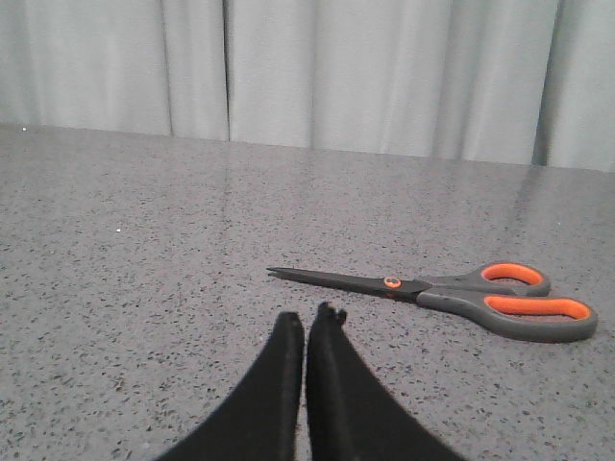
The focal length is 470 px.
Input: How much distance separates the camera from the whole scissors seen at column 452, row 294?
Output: 294 mm
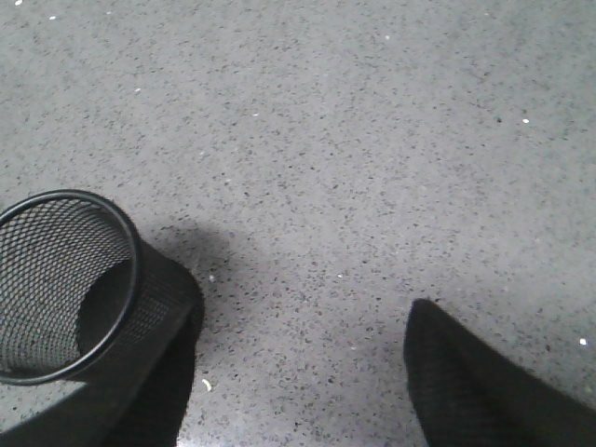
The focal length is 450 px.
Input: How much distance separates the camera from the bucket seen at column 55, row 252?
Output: 259 mm
